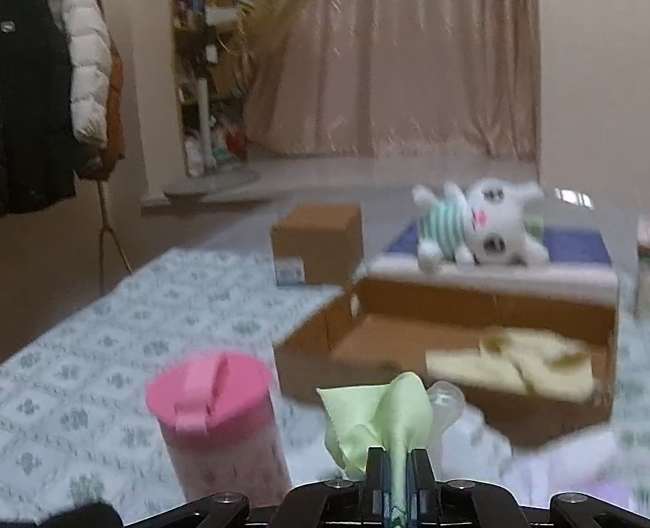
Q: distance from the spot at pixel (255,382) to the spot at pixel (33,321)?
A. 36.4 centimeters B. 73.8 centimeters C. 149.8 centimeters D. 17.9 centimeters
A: C. 149.8 centimeters
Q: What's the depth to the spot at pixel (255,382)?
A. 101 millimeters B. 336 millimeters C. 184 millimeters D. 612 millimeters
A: B. 336 millimeters
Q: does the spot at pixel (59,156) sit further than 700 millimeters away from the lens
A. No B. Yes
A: B. Yes
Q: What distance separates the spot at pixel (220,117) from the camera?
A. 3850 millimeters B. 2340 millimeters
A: B. 2340 millimeters
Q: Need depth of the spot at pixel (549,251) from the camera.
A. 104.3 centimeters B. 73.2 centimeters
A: B. 73.2 centimeters
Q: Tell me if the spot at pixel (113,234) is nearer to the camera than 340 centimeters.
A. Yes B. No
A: A. Yes
